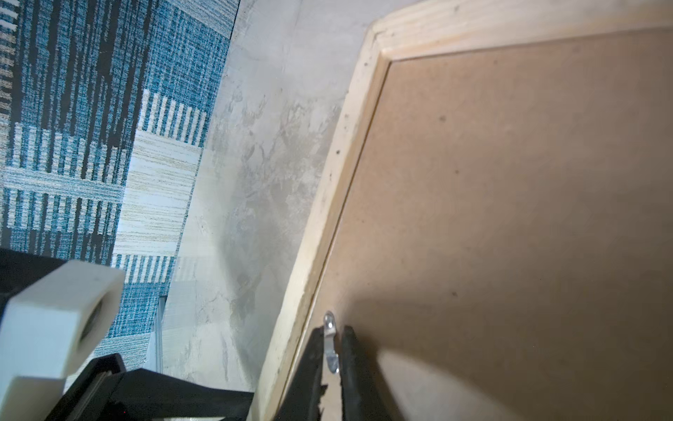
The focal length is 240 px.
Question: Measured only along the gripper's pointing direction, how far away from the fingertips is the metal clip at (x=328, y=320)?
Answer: 1.7 cm

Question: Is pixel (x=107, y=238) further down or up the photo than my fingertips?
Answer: up

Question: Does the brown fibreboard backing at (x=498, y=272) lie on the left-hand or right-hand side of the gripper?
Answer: right

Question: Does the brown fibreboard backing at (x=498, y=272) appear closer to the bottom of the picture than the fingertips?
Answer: no

